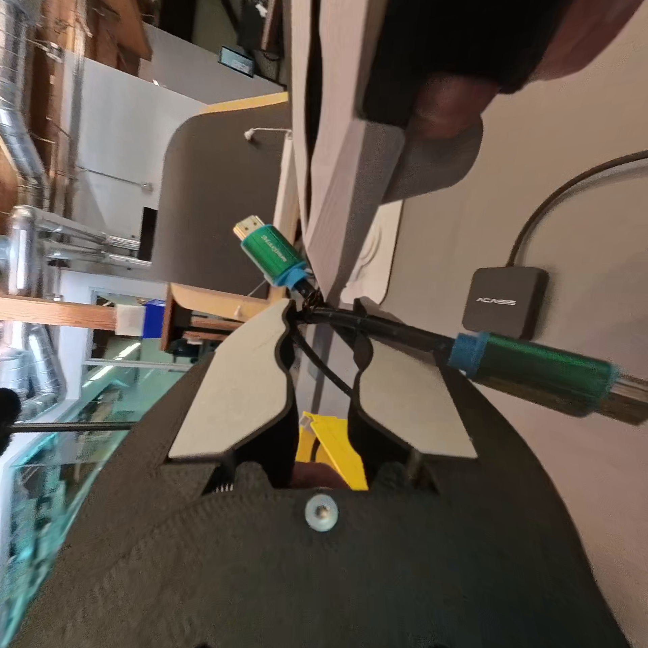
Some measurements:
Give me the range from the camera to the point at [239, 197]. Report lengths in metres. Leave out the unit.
0.42

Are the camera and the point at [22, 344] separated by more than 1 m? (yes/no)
yes

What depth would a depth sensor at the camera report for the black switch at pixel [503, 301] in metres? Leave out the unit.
0.23

